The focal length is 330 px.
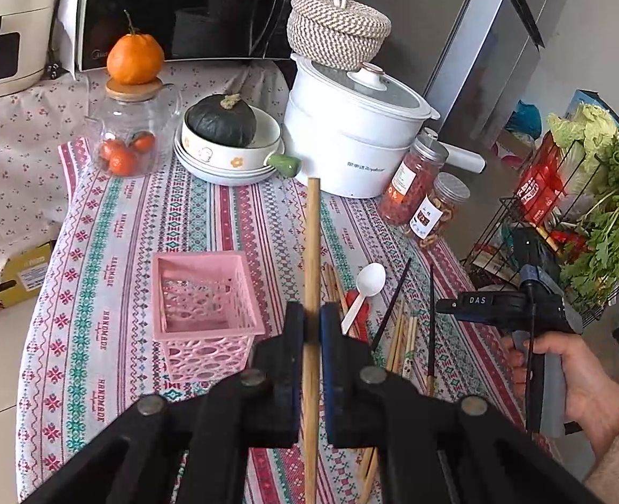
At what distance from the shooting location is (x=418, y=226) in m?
0.48

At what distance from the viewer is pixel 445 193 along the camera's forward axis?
1.408 ft

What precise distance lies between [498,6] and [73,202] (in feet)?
2.63

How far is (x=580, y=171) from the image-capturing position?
1.253 ft

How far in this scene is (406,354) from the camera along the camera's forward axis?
0.35 m

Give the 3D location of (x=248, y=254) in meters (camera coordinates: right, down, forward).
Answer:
(-0.073, 0.003, 0.393)

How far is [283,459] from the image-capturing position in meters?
0.24

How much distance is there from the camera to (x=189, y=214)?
40.2 centimetres

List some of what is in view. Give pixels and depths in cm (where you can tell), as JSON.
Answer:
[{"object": "pink basket", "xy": [203, 305], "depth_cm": 29.3}, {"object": "wooden chopstick", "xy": [311, 268], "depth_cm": 13.7}, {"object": "white pot", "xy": [352, 134], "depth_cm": 43.0}, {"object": "squash", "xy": [224, 139], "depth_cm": 41.1}, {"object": "glass jar", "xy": [131, 134]}]

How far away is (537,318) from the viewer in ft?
0.80

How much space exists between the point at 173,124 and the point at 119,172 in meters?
0.11

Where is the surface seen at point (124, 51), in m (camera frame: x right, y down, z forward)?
(-0.232, -0.244, 0.304)

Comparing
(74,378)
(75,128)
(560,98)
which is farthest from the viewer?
(560,98)

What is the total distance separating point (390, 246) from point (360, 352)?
0.40 meters

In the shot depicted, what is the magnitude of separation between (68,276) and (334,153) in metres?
0.38

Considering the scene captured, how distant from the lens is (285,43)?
0.58 m

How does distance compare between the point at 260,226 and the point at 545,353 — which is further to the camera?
the point at 260,226

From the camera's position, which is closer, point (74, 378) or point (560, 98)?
point (74, 378)
